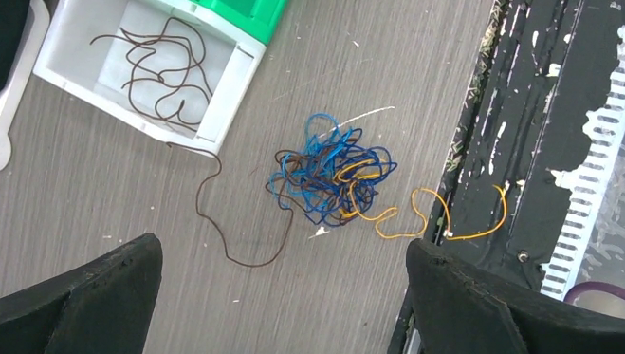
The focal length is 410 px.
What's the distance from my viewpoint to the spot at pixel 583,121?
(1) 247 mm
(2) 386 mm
(2)

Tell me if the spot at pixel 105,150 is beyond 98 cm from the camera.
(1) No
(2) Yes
(1)

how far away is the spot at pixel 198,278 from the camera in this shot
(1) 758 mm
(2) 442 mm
(2)

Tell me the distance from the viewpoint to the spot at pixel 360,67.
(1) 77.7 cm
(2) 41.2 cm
(2)

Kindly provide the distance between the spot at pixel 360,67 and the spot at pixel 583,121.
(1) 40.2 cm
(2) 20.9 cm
(2)

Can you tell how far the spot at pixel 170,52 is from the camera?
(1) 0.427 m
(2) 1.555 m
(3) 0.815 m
(1)

